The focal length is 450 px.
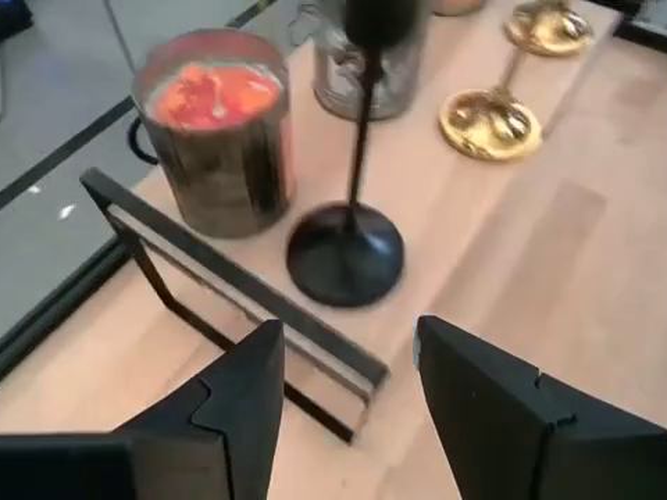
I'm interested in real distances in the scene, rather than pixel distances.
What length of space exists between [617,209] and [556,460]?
0.514 m

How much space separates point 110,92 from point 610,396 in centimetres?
192.0

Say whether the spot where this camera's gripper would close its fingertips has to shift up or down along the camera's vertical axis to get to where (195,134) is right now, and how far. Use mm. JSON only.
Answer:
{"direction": "up", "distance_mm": 72}

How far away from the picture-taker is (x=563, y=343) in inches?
16.01

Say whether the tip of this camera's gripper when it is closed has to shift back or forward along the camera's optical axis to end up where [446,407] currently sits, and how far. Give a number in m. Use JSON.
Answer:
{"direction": "back", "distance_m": 0.020}

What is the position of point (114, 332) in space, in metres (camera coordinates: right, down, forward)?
(-0.197, 0.074, 0.390)

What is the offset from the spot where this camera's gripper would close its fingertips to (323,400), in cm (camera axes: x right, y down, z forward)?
(-1.2, 10.4, 25.8)

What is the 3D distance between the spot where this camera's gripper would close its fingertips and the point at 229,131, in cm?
12.5

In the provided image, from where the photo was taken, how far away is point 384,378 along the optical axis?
205 mm

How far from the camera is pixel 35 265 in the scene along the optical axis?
134.2 centimetres

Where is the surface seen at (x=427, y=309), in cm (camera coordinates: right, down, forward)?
(5.2, 3.3, 25.5)

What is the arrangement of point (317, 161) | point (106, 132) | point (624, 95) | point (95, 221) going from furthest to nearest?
point (106, 132), point (95, 221), point (624, 95), point (317, 161)

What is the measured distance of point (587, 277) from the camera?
0.443 meters

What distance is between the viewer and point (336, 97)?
1.018ft

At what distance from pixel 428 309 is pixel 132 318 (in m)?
0.277

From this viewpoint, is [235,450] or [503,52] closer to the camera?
[235,450]

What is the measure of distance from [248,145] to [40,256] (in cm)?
145.4

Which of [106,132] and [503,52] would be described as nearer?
[503,52]

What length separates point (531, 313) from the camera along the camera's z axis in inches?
16.56

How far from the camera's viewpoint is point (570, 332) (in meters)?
0.413

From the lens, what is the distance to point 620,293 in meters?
0.436

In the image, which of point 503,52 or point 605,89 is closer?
point 503,52

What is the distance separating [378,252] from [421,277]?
30 mm

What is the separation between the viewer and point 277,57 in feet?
0.743

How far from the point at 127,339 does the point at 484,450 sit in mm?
378

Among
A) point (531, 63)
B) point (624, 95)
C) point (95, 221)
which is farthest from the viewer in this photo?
point (95, 221)

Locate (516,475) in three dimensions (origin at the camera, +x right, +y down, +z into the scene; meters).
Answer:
(0.027, 0.033, 0.067)
